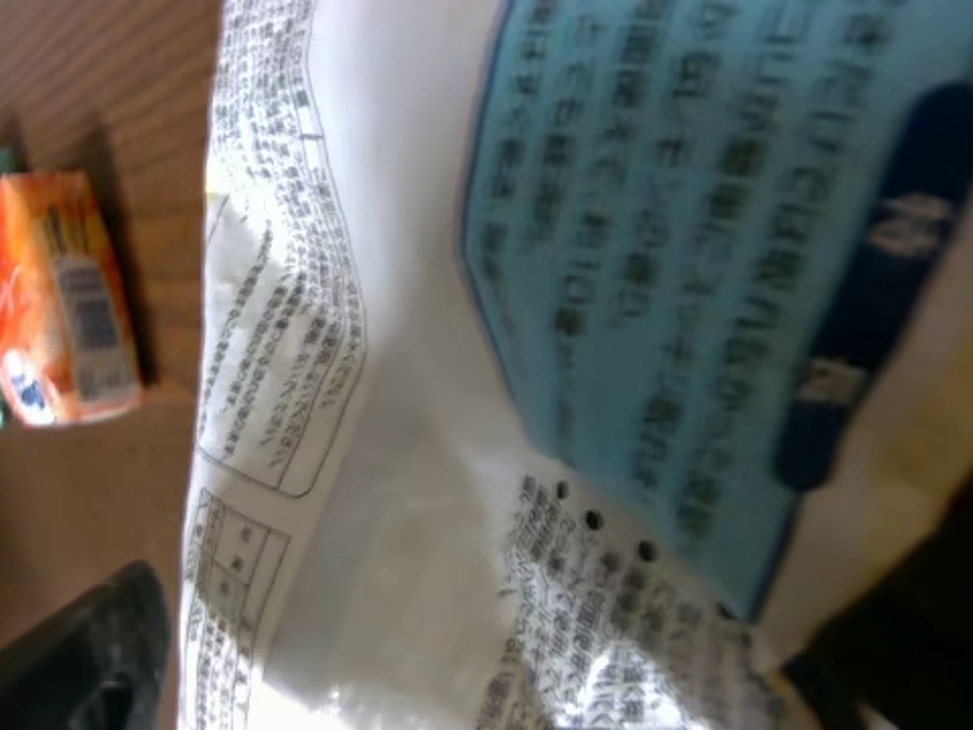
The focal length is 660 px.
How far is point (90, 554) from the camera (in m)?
0.279
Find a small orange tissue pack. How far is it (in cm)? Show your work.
Position in the image: (43, 250)
Opposite edges: (28, 175), (80, 421)
Apparent size = sqrt((80 - 28)^2 + (421 - 175)^2) = 251 px
Real size: about 7.3 cm
Distance from the camera = focal length * real size / apparent size = 660 * 7.3 / 251 = 19.2 cm
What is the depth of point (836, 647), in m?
0.075
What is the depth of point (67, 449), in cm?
27.3
